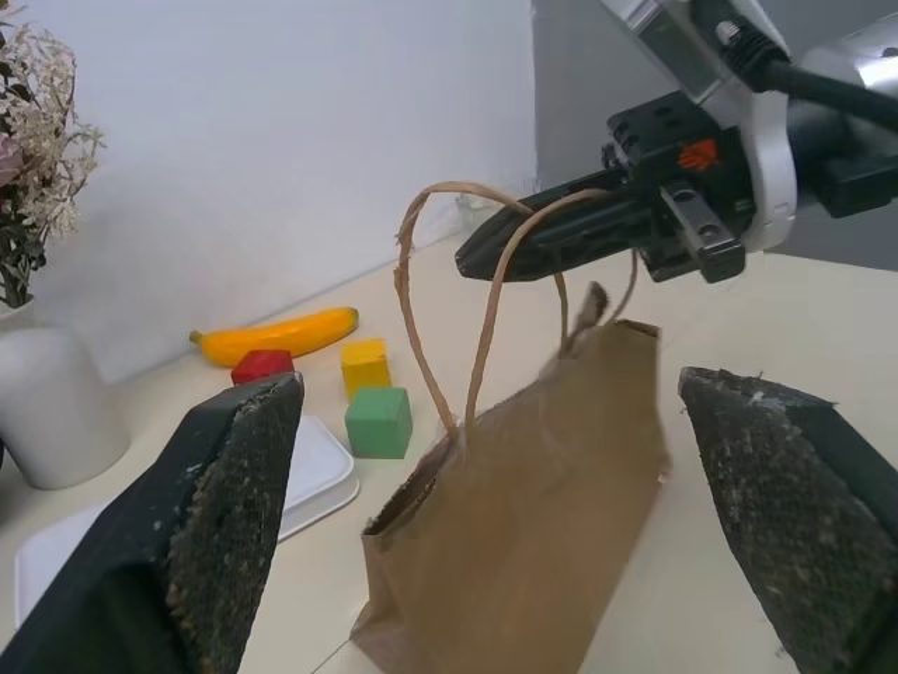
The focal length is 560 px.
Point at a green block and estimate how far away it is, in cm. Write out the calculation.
Location: (379, 414)
Opposite edges: (378, 388), (378, 458)
Size in the image = 458 − 388 = 70 px
Actual size ≈ 5.4 cm
Depth = focal length × actual size / size in the image = 560 × 5.4 / 70 = 43.2 cm
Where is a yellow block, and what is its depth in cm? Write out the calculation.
Location: (362, 358)
Opposite edges: (342, 372), (388, 365)
Size in the image = √((388 − 342)² + (372 − 365)²) = 47 px
Actual size ≈ 4.0 cm
Depth = focal length × actual size / size in the image = 560 × 4.0 / 47 = 47.7 cm
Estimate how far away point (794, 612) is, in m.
0.073
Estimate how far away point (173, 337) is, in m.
0.625
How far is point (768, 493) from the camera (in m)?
0.076
